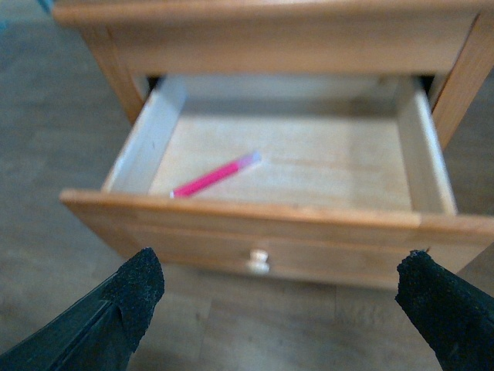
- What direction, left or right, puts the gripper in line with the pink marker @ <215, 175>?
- Left
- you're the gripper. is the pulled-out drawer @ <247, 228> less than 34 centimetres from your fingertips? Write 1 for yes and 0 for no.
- 1
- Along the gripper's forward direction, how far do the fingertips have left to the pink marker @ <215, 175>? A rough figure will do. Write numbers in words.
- Twenty-nine centimetres
